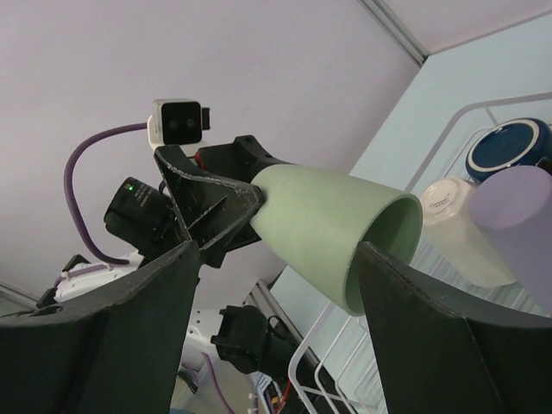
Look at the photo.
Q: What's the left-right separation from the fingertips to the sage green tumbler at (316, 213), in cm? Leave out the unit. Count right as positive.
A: 2.2
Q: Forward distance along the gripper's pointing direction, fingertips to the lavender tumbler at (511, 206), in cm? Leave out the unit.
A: 7.3
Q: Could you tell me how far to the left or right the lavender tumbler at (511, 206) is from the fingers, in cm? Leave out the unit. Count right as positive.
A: 16.9
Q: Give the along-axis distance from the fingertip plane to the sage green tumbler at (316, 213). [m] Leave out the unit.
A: 0.036
